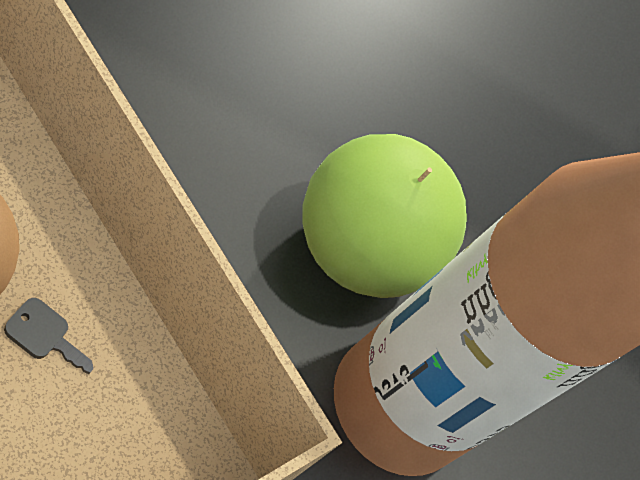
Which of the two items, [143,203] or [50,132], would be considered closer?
[143,203]

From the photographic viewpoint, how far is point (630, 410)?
2.413 ft

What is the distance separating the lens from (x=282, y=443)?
591 millimetres

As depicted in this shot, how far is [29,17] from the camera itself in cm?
62.6

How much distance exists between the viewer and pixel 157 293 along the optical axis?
629mm

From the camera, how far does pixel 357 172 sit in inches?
25.26

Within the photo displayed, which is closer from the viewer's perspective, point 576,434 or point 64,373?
point 64,373

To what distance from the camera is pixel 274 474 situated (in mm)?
543

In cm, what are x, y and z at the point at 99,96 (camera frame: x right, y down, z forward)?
(-10.0, -6.5, 60.3)

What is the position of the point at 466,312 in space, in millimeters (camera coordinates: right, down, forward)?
(61, 30, 553)

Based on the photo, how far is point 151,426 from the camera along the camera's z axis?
608mm

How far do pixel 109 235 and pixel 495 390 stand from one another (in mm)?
205

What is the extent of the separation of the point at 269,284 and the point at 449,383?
0.13 meters

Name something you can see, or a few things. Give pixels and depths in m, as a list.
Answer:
- key [44,334]: 0.602 m

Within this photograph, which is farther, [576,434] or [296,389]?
[576,434]

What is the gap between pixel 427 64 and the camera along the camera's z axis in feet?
2.59

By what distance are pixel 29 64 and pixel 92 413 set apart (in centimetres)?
17.4

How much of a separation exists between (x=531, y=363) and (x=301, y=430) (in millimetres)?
105
